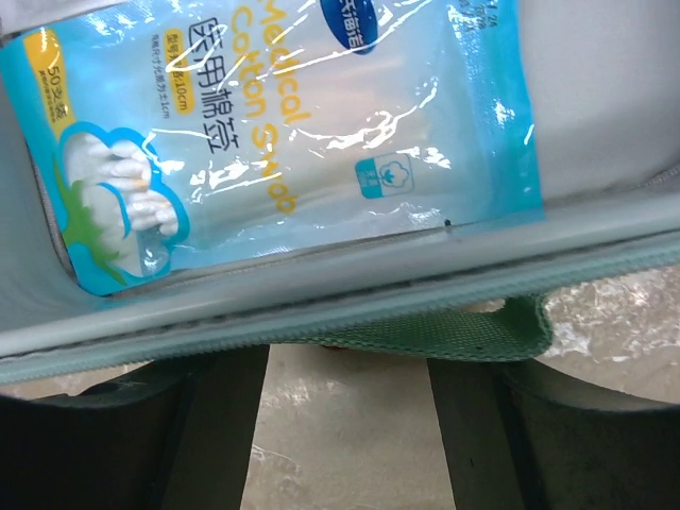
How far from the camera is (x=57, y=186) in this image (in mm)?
162

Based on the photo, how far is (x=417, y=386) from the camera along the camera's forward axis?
155 mm

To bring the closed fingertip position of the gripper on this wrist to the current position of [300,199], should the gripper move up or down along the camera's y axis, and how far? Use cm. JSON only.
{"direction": "up", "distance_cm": 4.1}

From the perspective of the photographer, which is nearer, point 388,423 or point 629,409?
point 629,409

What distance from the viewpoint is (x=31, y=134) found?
162 mm

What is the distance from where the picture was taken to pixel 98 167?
0.517ft

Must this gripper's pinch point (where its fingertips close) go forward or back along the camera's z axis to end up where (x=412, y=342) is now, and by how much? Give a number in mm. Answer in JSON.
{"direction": "back", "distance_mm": 47}

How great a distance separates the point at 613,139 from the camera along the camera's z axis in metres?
0.14

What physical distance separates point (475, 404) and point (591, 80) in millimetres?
114

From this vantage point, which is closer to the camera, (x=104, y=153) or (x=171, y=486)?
(x=171, y=486)

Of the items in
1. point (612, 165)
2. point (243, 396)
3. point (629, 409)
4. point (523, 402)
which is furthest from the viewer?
point (612, 165)

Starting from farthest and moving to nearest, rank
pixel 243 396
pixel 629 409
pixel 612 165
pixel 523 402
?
pixel 612 165, pixel 243 396, pixel 523 402, pixel 629 409

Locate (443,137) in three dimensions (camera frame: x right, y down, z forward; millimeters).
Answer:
(34, -44, 147)

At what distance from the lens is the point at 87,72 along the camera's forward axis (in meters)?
0.15

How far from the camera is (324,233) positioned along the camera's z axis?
0.510ft

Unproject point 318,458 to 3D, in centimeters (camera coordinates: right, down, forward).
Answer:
(-1.2, 7.9, 16.6)

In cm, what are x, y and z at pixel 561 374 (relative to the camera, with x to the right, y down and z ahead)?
(4.3, 2.3, 8.3)

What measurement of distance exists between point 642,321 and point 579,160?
5.8 centimetres

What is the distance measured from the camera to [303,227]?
0.515ft

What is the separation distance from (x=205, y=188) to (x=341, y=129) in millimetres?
55

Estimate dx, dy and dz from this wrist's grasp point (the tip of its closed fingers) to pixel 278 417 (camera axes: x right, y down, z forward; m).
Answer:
(-0.027, 0.045, 0.019)

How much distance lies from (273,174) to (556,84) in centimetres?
10.2

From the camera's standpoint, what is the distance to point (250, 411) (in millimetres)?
121

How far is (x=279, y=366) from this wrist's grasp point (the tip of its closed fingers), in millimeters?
38

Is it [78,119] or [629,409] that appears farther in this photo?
[78,119]

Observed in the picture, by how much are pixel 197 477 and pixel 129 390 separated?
0.02m

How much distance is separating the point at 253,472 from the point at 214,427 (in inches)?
3.88
